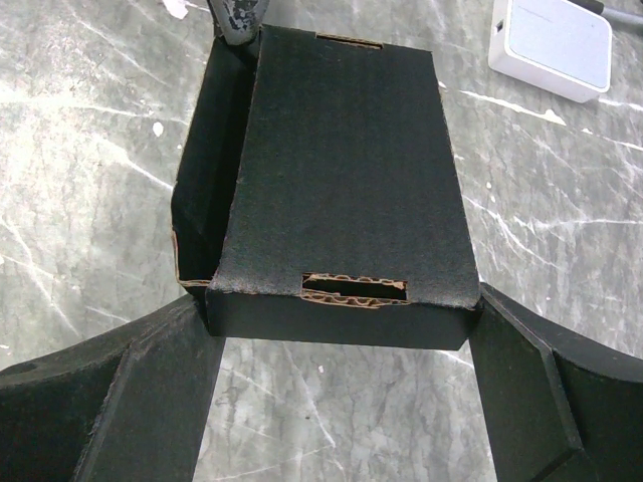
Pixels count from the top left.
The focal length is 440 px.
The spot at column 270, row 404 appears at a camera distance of 26 cm.
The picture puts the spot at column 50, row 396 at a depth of 7 cm.
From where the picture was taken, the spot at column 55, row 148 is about 25 cm away.
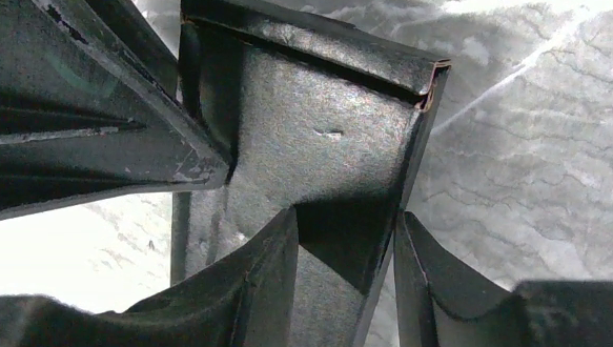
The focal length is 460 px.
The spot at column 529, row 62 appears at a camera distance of 12 cm.
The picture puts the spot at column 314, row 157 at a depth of 13 cm.
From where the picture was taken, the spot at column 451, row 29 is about 13 cm away.
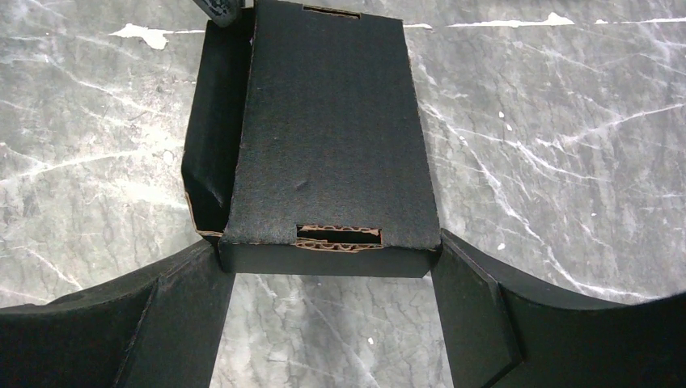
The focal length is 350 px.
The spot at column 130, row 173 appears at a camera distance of 22 cm.
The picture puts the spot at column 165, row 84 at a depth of 23 cm.
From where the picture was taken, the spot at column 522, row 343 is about 7 cm away.
